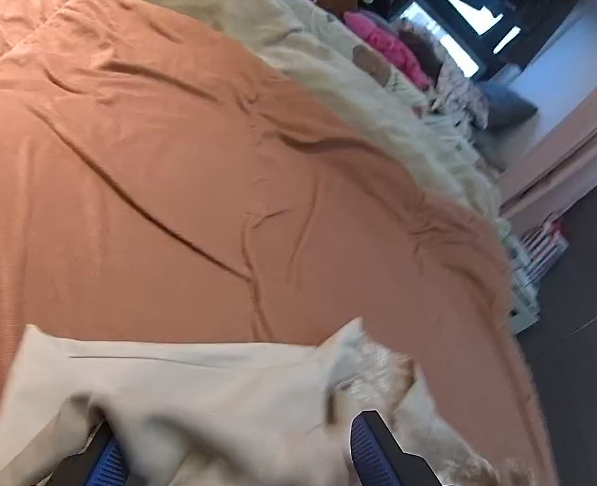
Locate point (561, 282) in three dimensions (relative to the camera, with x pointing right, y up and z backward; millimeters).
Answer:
(1337, -130, -1673)

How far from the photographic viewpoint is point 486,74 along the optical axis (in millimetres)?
2219

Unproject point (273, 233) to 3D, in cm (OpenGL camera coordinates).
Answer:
(-3.0, 1.1, -48.8)

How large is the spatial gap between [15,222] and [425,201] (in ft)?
2.613

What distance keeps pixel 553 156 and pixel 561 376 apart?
3.196 ft

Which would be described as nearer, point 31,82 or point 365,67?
point 31,82

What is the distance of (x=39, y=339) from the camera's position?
0.202 m

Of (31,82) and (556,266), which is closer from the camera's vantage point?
(31,82)

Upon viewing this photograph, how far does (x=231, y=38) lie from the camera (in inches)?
27.62

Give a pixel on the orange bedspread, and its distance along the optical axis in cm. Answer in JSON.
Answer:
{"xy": [43, 156], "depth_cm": 32.5}

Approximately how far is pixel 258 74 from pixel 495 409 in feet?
2.484

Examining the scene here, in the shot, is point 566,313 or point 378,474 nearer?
point 378,474

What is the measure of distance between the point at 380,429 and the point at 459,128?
6.300ft

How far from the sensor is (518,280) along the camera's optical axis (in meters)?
1.626

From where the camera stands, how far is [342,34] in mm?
1393

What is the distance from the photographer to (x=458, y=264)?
2.820ft

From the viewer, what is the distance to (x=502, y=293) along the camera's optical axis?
91.4 cm

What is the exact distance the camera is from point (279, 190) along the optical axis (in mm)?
575
